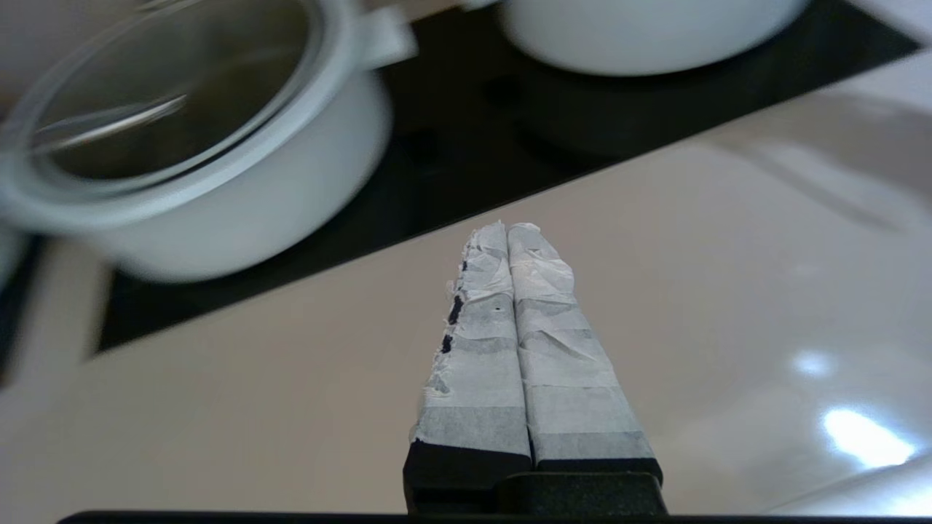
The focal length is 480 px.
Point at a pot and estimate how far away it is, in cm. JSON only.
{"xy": [593, 37], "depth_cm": 44.9}
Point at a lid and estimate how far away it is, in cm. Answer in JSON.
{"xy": [179, 88], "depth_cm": 50.2}
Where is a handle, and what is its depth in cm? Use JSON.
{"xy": [389, 35], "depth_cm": 45.0}
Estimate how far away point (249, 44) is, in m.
0.493
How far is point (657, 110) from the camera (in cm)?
46.4
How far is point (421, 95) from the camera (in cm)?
55.1
